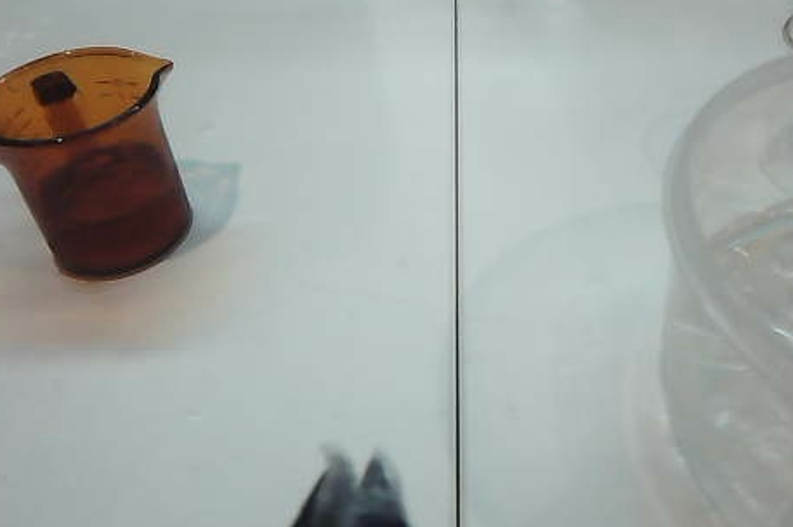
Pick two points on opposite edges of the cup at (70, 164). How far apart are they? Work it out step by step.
Physical size ≈ 8.0 cm
Endpoints: (56, 53), (85, 280)
Size in pixels = √((85 - 56)² + (280 - 53)²) = 229 px
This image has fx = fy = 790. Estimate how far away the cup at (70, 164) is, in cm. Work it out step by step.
Depth = focal length · physical size / size in pixels = 790 · 8.0 / 229 = 27.6 cm
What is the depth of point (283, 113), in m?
0.352
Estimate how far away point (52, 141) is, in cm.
24.2
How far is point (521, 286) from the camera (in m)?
0.264
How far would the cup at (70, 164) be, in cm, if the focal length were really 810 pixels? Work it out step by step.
Depth = focal length · physical size / size in pixels = 810 · 8.0 / 229 = 28.3 cm
